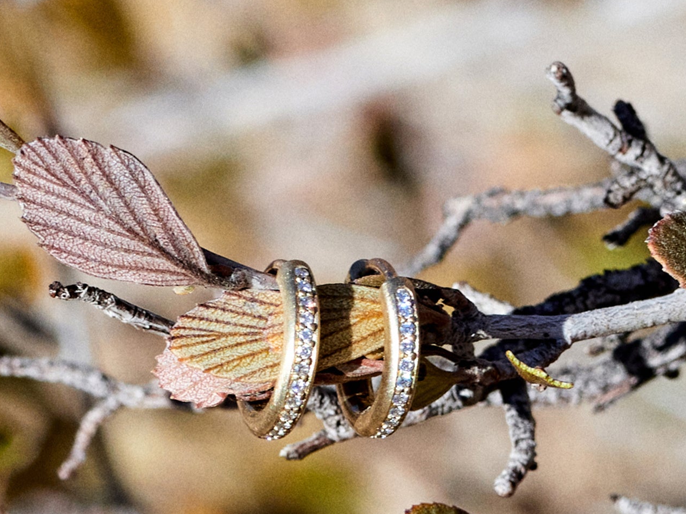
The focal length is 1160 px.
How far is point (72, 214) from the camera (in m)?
0.084
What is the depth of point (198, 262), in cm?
8.5
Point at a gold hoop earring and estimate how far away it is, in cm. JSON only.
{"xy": [292, 355], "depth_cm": 8.4}
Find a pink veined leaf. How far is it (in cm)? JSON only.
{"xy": [105, 214], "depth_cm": 8.4}
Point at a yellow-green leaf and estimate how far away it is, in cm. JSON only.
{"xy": [259, 333], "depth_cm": 8.6}
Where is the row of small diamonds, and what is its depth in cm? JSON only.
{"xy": [301, 354], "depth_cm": 8.4}
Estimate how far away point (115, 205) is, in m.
0.084
